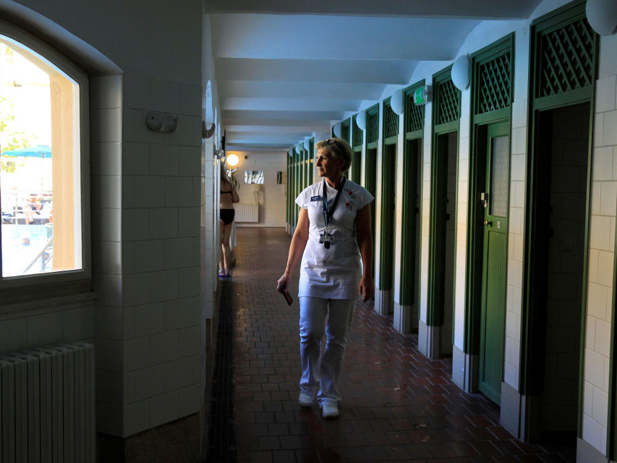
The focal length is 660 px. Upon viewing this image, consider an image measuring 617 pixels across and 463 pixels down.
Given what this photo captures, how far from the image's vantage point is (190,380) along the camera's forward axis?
3.61 meters

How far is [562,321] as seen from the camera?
413 cm

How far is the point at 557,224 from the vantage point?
4.06 m

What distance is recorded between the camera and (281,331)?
275 inches

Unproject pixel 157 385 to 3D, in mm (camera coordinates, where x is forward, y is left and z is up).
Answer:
(3440, 787, -805)

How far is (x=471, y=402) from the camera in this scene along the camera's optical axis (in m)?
4.81

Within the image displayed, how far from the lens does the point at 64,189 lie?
126 inches

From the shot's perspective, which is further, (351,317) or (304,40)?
(304,40)

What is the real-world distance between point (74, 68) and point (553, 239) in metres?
2.92

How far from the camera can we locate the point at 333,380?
440 centimetres

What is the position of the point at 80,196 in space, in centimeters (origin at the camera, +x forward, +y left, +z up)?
(322, 111, 17)

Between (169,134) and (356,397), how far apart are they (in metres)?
2.51

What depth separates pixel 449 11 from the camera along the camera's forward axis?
13.5ft

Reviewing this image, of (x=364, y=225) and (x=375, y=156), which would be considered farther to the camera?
(x=375, y=156)

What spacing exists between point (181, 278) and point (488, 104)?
2.62 metres

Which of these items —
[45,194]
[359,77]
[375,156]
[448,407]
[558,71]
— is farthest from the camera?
[375,156]

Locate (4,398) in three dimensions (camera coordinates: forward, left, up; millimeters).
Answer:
(2704, 1239, -680)

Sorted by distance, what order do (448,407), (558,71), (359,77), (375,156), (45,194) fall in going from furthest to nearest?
(375,156) > (359,77) > (448,407) > (558,71) > (45,194)

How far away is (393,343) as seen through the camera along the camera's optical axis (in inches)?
259

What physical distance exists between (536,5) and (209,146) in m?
3.07

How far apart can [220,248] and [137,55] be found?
8.73 m

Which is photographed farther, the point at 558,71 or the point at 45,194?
the point at 558,71

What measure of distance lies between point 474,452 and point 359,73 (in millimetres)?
4249
